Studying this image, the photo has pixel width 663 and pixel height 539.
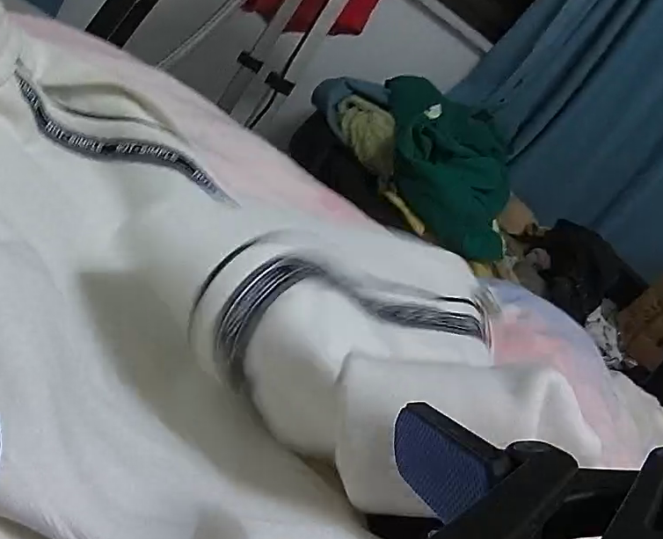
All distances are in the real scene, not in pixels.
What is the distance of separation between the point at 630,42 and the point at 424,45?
24.37 inches

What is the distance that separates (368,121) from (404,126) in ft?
0.41

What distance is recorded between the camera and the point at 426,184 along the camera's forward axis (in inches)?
55.49

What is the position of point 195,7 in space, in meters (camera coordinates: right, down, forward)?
(-0.330, -0.677, 1.563)

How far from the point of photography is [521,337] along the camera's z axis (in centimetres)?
64.5

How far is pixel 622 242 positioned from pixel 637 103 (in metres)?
0.45

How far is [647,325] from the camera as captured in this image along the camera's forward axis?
5.964ft

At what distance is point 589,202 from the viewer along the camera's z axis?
1.92 meters

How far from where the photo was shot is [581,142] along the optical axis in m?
1.82

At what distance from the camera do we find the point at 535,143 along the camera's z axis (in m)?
1.82

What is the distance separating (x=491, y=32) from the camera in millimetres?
1795

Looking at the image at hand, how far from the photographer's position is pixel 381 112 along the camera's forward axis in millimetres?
1563

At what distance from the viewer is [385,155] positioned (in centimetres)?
149.6

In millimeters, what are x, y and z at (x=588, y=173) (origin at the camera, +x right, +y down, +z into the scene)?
(793, -280, 1866)

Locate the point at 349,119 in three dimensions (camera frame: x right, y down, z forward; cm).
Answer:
(5.0, -36.1, 155.5)
